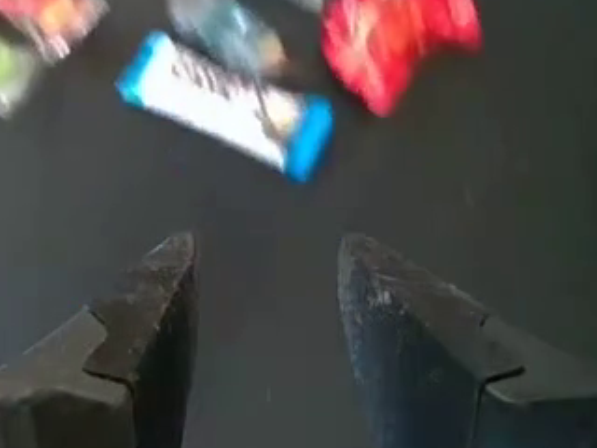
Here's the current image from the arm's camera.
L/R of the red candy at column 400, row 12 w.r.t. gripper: right
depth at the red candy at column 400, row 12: 286 mm
